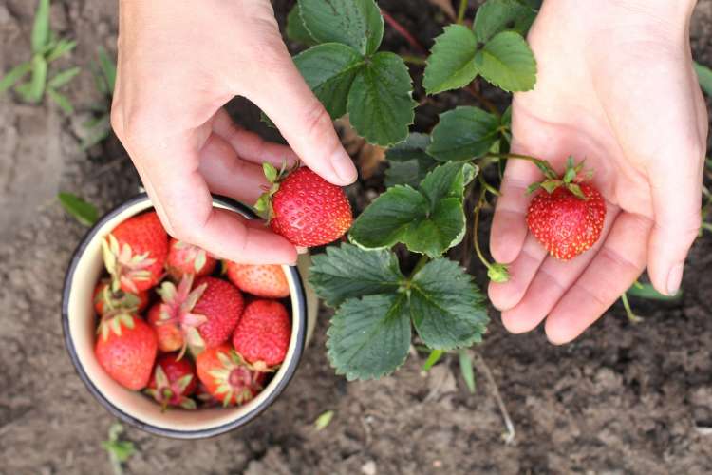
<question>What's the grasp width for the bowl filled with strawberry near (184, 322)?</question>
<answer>around 105 mm</answer>
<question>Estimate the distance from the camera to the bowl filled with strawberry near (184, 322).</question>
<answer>around 524 mm</answer>
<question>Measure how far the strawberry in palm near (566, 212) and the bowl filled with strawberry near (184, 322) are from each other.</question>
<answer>around 171 mm</answer>
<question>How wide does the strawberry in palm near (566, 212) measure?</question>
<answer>around 32 mm</answer>
